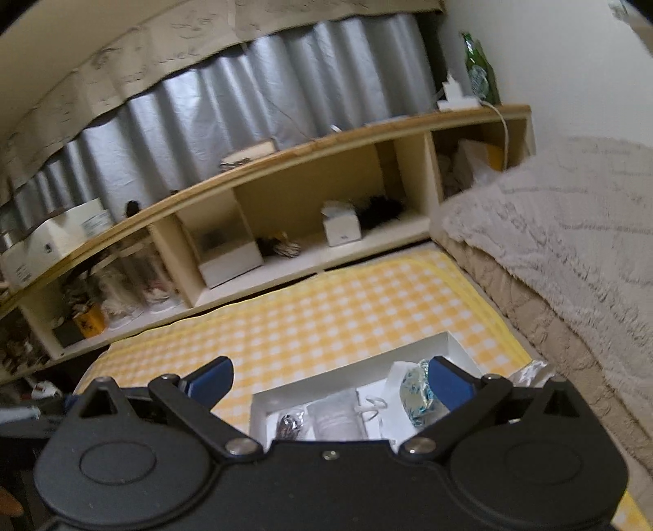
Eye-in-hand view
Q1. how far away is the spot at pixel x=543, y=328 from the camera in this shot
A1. It's 37.2cm away.

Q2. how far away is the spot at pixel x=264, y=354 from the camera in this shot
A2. It's 56.0cm away.

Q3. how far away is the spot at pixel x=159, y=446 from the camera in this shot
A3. It's 4.9cm away.

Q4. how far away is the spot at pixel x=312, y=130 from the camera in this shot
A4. It's 87.3cm away.

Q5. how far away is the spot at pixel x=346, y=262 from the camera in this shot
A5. It's 75.3cm away.

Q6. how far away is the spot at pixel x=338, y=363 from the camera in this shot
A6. It's 49.7cm away.

